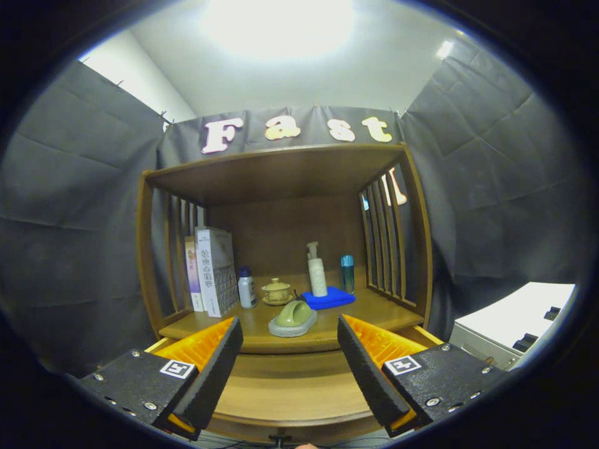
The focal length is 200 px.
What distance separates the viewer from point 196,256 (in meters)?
0.477

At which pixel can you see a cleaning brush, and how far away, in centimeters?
[293, 319], 34.0 centimeters

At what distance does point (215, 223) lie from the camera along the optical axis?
66.5 cm

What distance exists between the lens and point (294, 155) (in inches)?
14.46

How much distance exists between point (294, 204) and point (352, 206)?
0.651 feet

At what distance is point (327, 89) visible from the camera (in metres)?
1.564

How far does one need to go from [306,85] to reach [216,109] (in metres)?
0.971

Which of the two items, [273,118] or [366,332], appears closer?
[366,332]

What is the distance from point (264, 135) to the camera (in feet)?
3.914

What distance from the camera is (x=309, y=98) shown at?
5.408 ft

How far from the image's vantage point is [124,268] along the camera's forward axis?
2.149ft

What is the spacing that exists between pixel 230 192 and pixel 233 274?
0.905 feet

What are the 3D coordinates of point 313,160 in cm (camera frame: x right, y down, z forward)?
(3.0, -14.8, 39.5)

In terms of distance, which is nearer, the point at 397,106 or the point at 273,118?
the point at 273,118

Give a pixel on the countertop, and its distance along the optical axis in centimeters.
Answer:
(368,312), 40.9 centimeters

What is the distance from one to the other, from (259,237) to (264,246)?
0.037m

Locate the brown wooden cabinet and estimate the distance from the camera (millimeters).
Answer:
(281, 181), 500 millimeters

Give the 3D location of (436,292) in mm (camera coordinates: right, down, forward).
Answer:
(824, 444, 949)

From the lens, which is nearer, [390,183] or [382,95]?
[390,183]

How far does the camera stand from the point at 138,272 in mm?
715

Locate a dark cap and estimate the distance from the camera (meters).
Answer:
(245, 273), 0.516 meters
